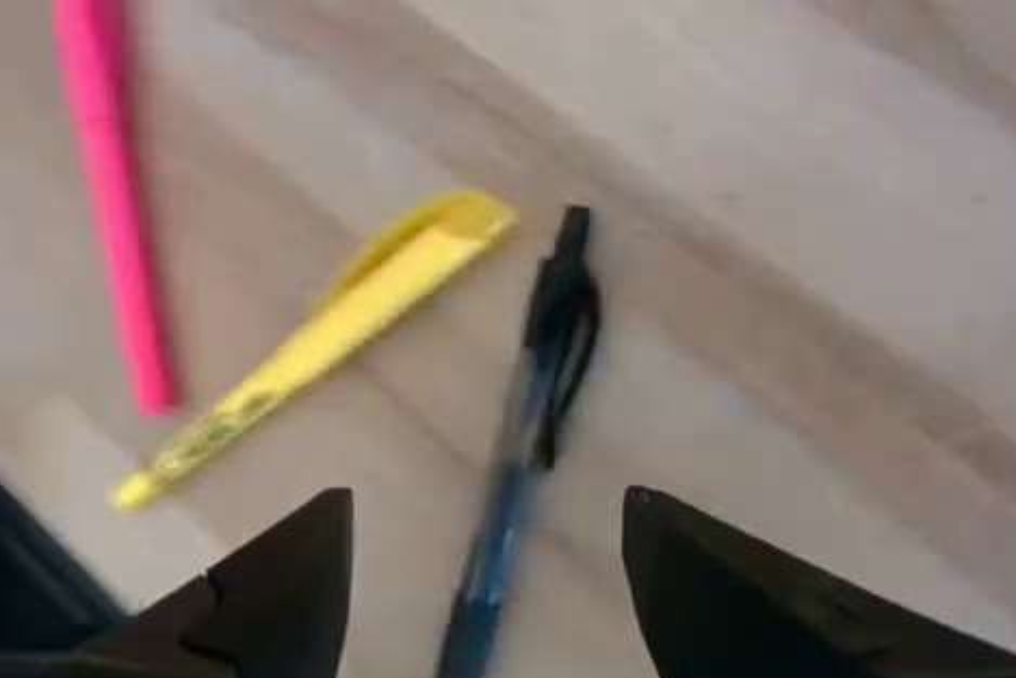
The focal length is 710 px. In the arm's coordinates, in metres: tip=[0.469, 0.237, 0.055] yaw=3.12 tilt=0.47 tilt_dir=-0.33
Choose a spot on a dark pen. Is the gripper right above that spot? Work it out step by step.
Dark pen: pixel (520, 466)
Where the gripper would land: (560, 443)
Offset right in the image ~ -0.008 m
Offset up in the image ~ -0.005 m
Image right, in the arm's axes = (cos(yaw), sin(yaw)) = (cos(3.12), sin(3.12)) = (-1.000, 0.022)
Image up, in the arm's axes = (-sin(yaw), cos(yaw)) = (-0.022, -1.000)
Move = offset right * image right + offset up * image up = -0.008 * (-1.000, 0.022) + (-0.005) * (-0.022, -1.000) = (0.008, 0.005) m
Target = tip + move = (0.469, 0.237) + (0.008, 0.005) = (0.477, 0.242) m
Length of the move = sqrt(0.008**2 + 0.005**2) = 0.009 m
Lined up (within 0.02 m)? 0.009 < 0.02, so yes
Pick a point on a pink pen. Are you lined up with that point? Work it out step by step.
Pink pen: pixel (113, 196)
Where the gripper would land: (560, 443)
Offset right in the image ~ -0.111 m
Offset up in the image ~ 0.051 m
Image right, in the arm's axes = (cos(yaw), sin(yaw)) = (cos(3.12), sin(3.12)) = (-1.000, 0.022)
Image up, in the arm's axes = (-sin(yaw), cos(yaw)) = (-0.022, -1.000)
Move = offset right * image right + offset up * image up = -0.111 * (-1.000, 0.022) + 0.051 * (-0.022, -1.000) = (0.110, -0.053) m
Target = tip + move = (0.469, 0.237) + (0.110, -0.053) = (0.579, 0.184) m
Length of the move = sqrt(0.110**2 + (-0.053)**2) = 0.122 m
Lined up (within 0.02 m)? 0.122 >= 0.02, so no
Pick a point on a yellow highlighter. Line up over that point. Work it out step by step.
Yellow highlighter: pixel (319, 347)
Where the gripper would land: (560, 443)
Offset right in the image ~ -0.052 m
Offset up in the image ~ 0.017 m
Image right, in the arm's axes = (cos(yaw), sin(yaw)) = (cos(3.12), sin(3.12)) = (-1.000, 0.022)
Image up, in the arm's axes = (-sin(yaw), cos(yaw)) = (-0.022, -1.000)
Move = offset right * image right + offset up * image up = -0.052 * (-1.000, 0.022) + 0.017 * (-0.022, -1.000) = (0.052, -0.018) m
Target = tip + move = (0.469, 0.237) + (0.052, -0.018) = (0.521, 0.219) m
Length of the move = sqrt(0.052**2 + (-0.018)**2) = 0.055 m
Lined up before moving (within 0.02 m)? 0.055 >= 0.02, so no
